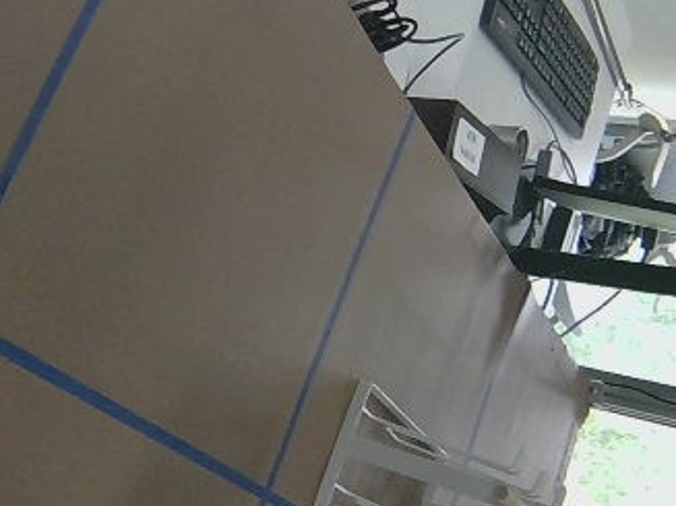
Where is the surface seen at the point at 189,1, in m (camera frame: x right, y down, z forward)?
(-0.104, -0.176, 0.660)

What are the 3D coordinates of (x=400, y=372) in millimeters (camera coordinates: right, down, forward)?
(64, 125, 1022)

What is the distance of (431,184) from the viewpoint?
1.021 metres

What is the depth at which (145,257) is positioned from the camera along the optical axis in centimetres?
66.4

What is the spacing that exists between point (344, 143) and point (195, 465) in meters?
0.312

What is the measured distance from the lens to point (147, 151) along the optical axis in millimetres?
649

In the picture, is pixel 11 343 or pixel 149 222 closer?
pixel 11 343

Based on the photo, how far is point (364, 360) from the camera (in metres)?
0.953

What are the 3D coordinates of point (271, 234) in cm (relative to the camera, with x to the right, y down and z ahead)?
(-5.5, -1.5, 79.0)

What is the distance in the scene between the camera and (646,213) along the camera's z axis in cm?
115.1

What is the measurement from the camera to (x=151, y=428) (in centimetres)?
69.5

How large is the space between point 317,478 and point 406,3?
55.5 cm

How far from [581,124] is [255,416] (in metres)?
1.051

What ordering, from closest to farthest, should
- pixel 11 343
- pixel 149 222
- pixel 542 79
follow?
pixel 11 343 → pixel 149 222 → pixel 542 79

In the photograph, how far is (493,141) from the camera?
123.6 cm

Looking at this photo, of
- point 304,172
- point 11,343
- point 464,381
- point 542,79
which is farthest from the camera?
point 542,79

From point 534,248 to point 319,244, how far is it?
651 millimetres

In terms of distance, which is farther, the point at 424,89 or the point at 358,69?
the point at 424,89

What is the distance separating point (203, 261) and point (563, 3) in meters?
0.996

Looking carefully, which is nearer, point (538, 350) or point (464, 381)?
point (464, 381)

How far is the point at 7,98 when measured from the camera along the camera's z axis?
1.773 feet

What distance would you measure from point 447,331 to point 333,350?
24.3 cm

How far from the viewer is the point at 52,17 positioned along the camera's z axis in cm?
56.1
